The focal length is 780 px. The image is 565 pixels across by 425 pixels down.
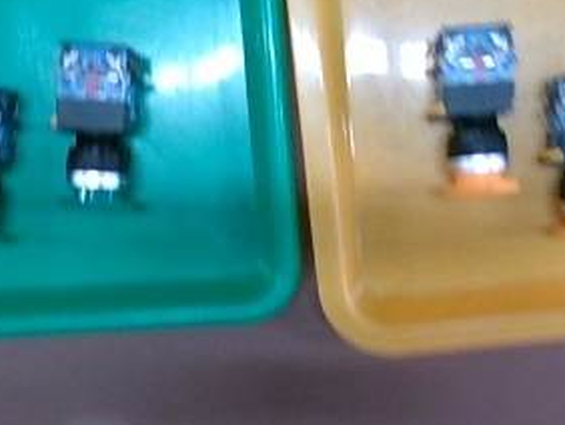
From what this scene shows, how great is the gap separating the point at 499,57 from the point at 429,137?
0.054m

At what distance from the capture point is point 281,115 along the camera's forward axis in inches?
14.86

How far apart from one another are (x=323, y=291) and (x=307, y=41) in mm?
118

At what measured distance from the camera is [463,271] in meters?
0.404

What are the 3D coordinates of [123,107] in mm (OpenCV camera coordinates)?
(-74, -48, 373)

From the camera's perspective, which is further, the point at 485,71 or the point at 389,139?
the point at 389,139

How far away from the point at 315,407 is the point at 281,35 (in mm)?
195

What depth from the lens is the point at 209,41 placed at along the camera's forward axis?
398mm

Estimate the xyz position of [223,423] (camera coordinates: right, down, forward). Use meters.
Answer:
(-0.033, 0.117, 0.420)

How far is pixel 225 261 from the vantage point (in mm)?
409

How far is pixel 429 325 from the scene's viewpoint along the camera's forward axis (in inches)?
15.16

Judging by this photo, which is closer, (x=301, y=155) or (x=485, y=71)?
(x=485, y=71)

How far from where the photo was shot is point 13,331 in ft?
1.294

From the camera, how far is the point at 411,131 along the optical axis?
0.398 m

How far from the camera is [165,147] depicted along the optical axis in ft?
1.327

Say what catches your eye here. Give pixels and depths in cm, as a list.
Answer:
- yellow buttons (475, 105): 36.6 cm

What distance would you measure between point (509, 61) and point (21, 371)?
0.980ft
